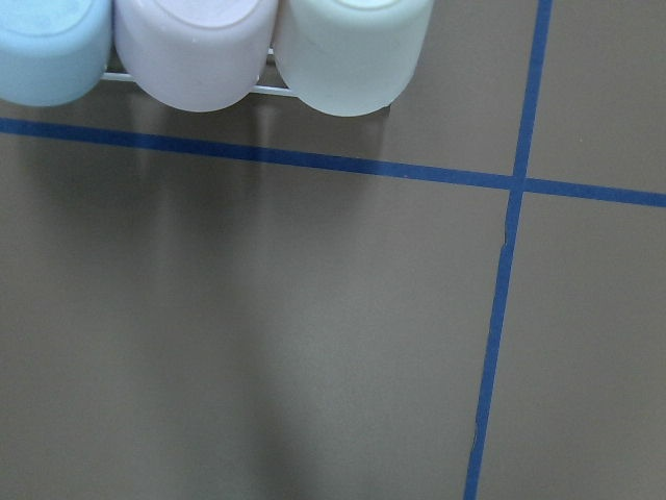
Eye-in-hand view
(1) Is the camera more than 20 inches away from pixel <639, 246>? True or false?
Solution: False.
(2) distance camera pixel <612, 194>
Report lengths in inches. Round it. Tell me briefly.
Solution: 14 inches, roughly.
(3) How far is pixel <432, 241> from where the picture was taken? Report lengths in inches. Round it. Tell me briefly.
Solution: Close to 14 inches.
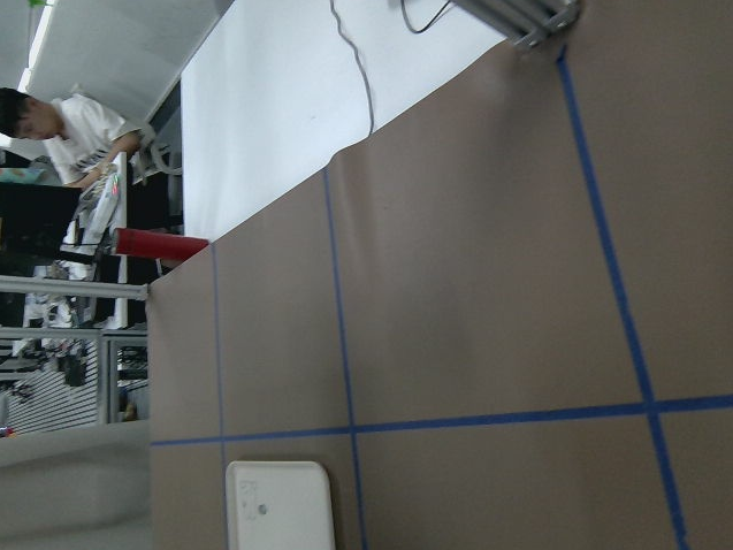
(4) Is the camera more than 80 inches away from pixel <180, 512>? True or false?
Solution: False.
(5) distance camera pixel <94, 489>
Report lengths in inches. Round it. Tell me briefly.
Solution: 67 inches, roughly.
(6) How far is pixel <76, 206> from where the picture was taken? Report lengths in inches. Round it. Tell me briefly.
Solution: Close to 78 inches.
